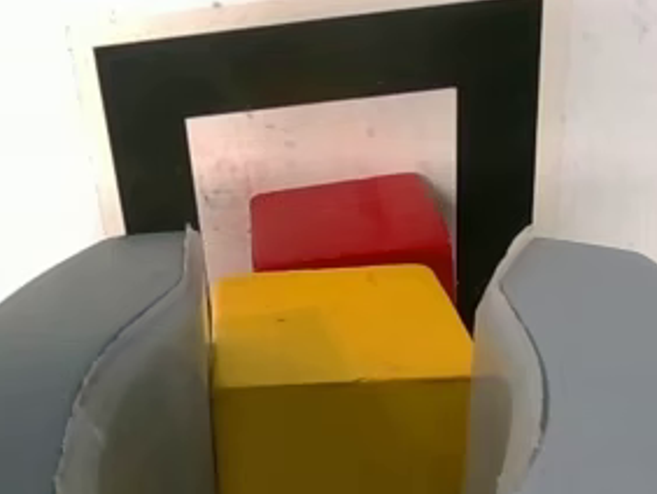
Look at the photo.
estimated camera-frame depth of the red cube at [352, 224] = 193 mm.
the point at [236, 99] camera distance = 208 mm.
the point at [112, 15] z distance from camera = 197 mm.
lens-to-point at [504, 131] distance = 218 mm.
